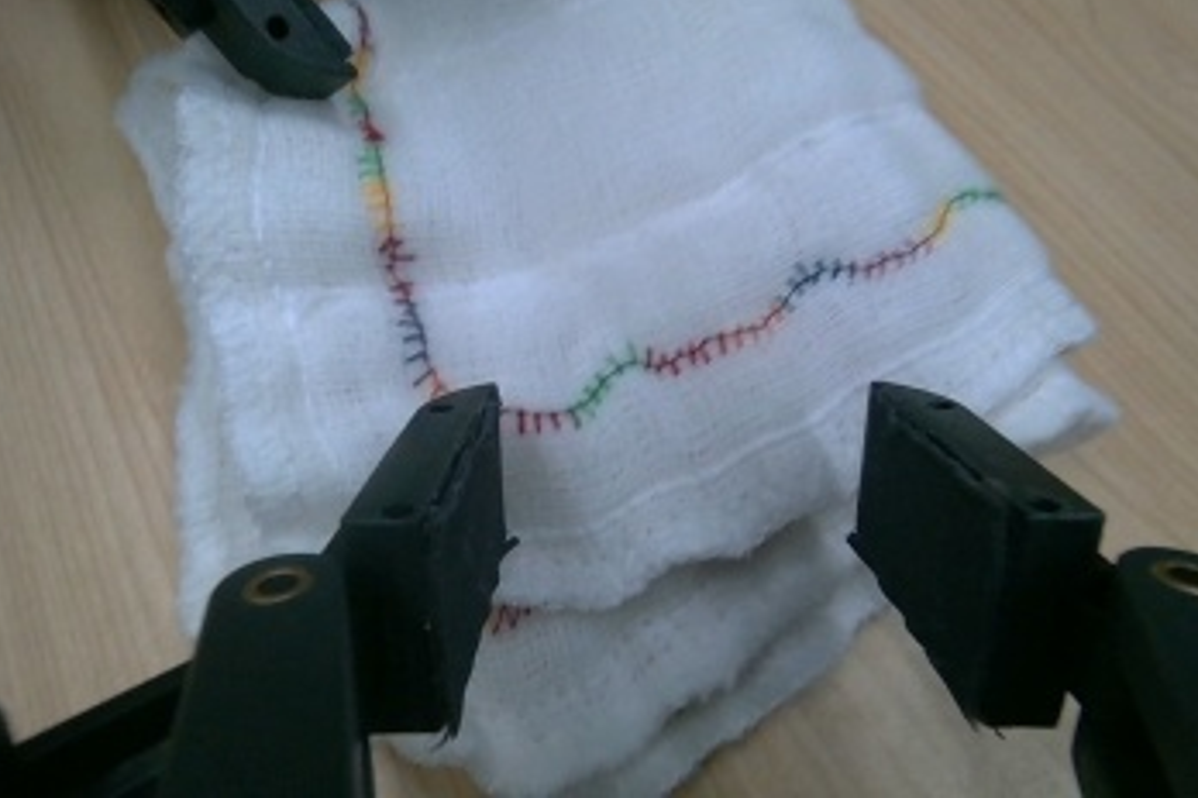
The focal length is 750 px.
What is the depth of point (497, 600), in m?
0.104
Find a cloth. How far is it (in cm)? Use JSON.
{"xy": [631, 204], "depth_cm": 12.2}
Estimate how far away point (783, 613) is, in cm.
11.3
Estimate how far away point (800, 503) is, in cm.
10.9
